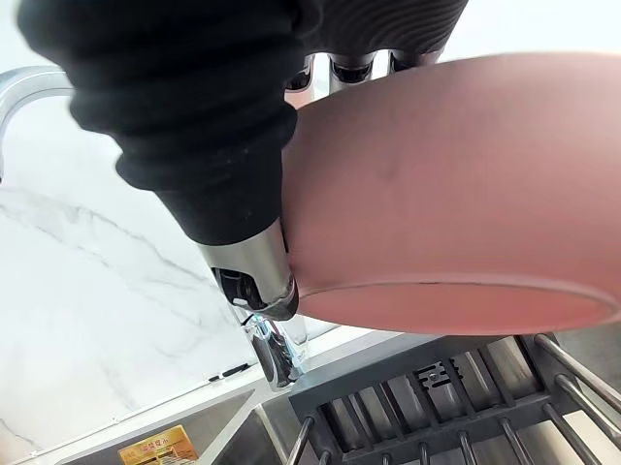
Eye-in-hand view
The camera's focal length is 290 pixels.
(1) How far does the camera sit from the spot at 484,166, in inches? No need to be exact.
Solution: 3 in
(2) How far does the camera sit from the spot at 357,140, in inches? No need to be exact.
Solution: 3 in
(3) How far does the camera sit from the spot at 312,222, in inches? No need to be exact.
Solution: 3 in
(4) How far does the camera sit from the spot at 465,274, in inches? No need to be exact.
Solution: 3 in
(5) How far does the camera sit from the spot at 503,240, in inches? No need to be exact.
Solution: 3 in
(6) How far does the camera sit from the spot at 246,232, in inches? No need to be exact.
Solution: 3 in
